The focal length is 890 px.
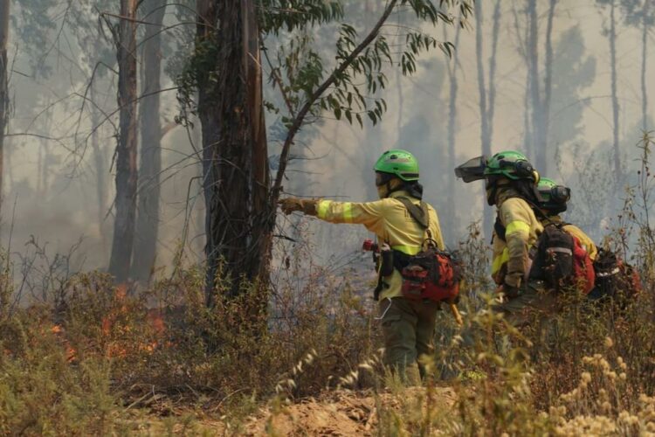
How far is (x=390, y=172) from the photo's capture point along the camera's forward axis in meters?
6.41

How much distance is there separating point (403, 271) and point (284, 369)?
1.06 m

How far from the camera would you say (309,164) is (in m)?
53.9

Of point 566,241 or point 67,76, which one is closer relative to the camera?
point 566,241

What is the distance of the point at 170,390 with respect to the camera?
5898 millimetres

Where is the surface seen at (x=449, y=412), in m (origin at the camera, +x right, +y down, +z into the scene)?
(0.50, 0.80, 3.68)

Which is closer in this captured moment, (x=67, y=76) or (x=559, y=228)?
(x=559, y=228)

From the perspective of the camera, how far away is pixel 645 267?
5.16 m

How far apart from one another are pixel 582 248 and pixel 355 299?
67.2 inches

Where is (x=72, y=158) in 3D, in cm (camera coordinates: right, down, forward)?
(-1674, -392, 5847)

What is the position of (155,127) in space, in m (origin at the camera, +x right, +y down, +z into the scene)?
(-5.27, -2.79, 27.23)

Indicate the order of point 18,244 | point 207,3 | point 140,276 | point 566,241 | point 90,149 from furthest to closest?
point 90,149
point 18,244
point 140,276
point 207,3
point 566,241

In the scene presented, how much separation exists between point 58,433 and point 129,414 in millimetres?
775

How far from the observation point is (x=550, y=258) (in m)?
6.07

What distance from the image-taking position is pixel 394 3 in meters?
7.30

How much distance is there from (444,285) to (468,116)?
59.1 metres

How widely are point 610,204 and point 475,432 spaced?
47328mm

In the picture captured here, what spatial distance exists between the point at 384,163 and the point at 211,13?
6.85 ft

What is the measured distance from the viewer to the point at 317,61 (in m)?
8.31

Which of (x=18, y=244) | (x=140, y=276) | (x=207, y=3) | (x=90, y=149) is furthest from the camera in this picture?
(x=90, y=149)

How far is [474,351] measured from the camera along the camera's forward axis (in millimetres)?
3283

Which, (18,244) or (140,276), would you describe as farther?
(18,244)

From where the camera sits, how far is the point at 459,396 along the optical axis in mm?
2838
